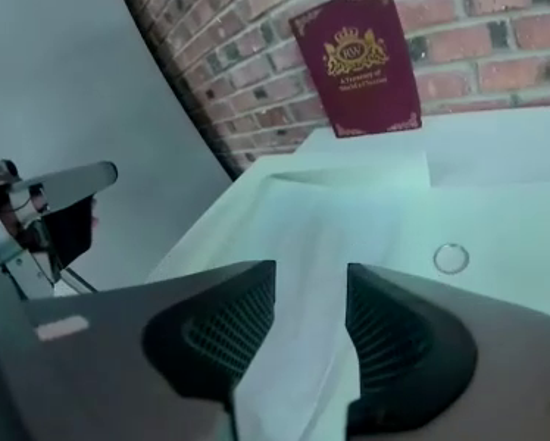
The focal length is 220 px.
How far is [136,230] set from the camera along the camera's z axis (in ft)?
1.758

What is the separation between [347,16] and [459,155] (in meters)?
0.233

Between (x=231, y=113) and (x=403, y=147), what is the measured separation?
0.468 metres

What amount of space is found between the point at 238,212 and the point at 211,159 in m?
0.416

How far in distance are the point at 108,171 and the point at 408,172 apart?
0.973 ft

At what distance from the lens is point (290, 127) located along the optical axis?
0.480 m

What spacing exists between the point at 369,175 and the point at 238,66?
399 mm

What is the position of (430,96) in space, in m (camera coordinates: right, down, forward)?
(0.239, -0.180, 0.251)

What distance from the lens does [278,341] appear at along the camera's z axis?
0.193m

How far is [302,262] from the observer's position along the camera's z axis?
23.3 cm

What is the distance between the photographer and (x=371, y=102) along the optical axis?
0.903ft

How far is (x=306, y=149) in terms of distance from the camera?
1.310ft

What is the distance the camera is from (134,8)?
0.432m

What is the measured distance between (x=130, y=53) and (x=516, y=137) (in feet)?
2.587

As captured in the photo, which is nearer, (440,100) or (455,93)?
(455,93)

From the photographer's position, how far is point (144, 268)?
565 mm

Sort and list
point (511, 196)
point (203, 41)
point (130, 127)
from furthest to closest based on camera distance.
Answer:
point (130, 127) > point (203, 41) > point (511, 196)

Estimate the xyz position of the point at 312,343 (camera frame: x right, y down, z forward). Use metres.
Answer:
(0.027, 0.100, 0.177)

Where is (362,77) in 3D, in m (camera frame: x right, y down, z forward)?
(0.122, -0.199, 0.251)

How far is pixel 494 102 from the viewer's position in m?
0.195

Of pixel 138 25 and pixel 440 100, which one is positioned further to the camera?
pixel 138 25

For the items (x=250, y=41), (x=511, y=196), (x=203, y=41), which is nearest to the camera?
(x=511, y=196)

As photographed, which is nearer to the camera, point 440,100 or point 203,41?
point 440,100
